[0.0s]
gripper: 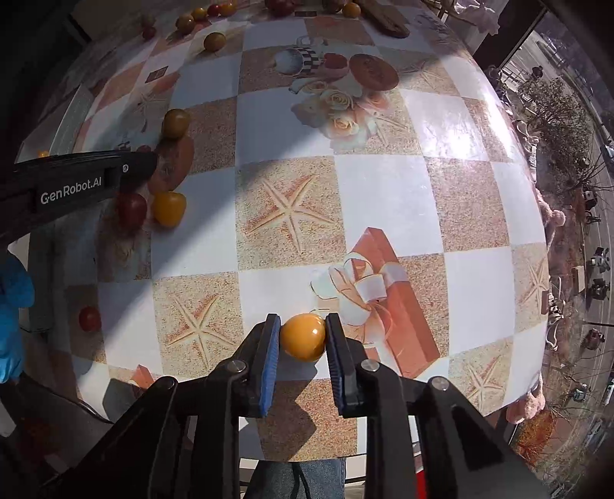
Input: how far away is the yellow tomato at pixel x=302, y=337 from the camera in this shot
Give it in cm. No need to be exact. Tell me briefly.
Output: I'd estimate 11 cm.
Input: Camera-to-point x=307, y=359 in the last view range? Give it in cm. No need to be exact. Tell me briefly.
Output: The depth is 11 cm.
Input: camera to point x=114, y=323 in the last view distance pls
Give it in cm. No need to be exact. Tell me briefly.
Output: The camera is 13 cm from point x=114, y=323 in the last view.
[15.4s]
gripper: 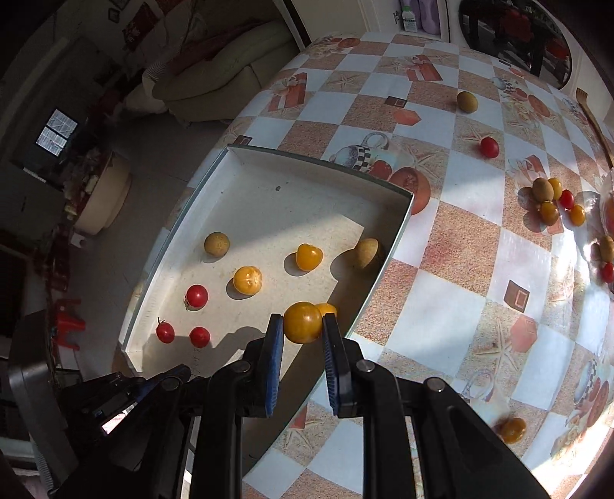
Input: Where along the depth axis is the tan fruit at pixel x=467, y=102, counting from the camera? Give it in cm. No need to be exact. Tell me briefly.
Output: That's 17 cm.
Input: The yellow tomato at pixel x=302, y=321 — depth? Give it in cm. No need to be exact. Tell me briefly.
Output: About 11 cm.
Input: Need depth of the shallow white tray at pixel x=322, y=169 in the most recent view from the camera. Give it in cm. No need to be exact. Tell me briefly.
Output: About 20 cm.
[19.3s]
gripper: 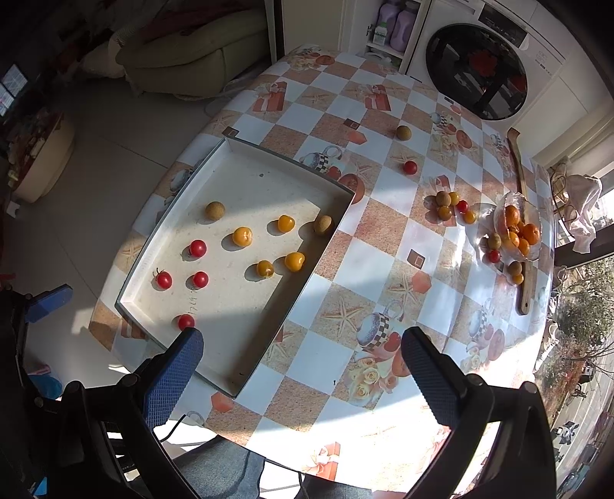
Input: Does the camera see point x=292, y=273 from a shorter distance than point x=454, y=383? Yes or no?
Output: no
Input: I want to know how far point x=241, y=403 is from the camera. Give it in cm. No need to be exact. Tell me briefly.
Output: About 26 cm.
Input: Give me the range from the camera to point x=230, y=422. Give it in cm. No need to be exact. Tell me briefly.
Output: Roughly 25 cm.
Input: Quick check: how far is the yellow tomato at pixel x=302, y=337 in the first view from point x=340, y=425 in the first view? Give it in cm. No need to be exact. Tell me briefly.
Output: ~7 cm
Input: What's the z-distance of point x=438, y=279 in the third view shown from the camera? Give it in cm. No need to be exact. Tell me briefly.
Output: Somewhere near 29 cm.
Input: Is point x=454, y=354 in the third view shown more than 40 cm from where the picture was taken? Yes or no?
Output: no
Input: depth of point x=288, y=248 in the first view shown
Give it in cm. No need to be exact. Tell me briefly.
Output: Close to 13 cm.
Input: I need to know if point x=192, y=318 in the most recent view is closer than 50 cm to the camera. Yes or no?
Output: yes
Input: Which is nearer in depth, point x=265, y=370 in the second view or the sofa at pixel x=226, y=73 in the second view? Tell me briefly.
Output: Point x=265, y=370 in the second view is closer to the camera.
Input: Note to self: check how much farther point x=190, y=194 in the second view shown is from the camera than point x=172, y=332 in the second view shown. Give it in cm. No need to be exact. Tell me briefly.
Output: 6 cm farther.
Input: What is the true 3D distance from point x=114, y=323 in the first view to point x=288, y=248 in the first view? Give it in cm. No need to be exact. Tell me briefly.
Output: Looks like 14 cm.
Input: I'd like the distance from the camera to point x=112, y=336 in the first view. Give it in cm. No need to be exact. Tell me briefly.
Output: Estimated at 13 cm.
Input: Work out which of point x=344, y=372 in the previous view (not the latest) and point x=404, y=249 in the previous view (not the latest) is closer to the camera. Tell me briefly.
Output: Point x=344, y=372 in the previous view (not the latest) is closest.
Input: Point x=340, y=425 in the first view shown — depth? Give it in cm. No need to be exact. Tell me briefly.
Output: The camera is 12 cm from point x=340, y=425 in the first view shown.
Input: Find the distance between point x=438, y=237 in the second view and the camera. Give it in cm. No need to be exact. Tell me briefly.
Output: Close to 17 cm.
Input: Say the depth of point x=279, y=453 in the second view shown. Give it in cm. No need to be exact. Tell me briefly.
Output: It's 16 cm away.
